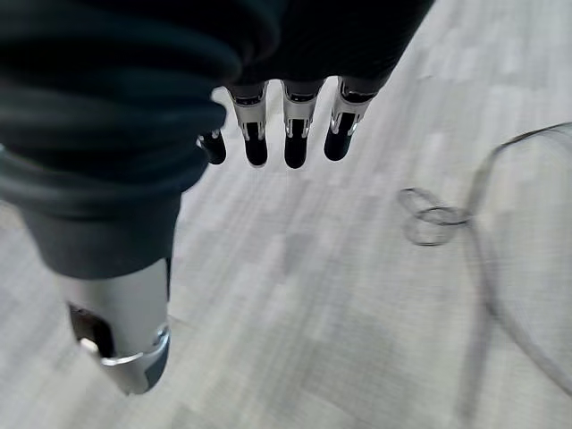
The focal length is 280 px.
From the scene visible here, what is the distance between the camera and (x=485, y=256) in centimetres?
62.3

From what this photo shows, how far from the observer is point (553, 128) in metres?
0.730

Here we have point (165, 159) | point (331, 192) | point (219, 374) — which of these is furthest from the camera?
point (331, 192)

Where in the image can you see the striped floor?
[313,295]

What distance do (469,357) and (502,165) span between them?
48.2 centimetres

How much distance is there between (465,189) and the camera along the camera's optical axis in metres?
0.699

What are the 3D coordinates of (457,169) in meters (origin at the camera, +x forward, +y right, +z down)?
(0.727, 0.477, -0.151)

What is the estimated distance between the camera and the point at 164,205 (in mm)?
61

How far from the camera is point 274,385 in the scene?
574mm

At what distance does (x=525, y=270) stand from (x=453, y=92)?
0.552 m

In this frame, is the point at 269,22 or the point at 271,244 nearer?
the point at 269,22

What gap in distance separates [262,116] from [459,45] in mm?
1124

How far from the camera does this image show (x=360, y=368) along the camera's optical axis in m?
0.555

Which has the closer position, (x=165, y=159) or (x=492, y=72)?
(x=165, y=159)

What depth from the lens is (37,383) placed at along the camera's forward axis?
27.81 inches

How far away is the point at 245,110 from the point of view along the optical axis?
0.149 m

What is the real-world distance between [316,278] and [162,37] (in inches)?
25.48

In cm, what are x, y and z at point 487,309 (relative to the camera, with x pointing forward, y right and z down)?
(57.5, 44.0, 16.7)
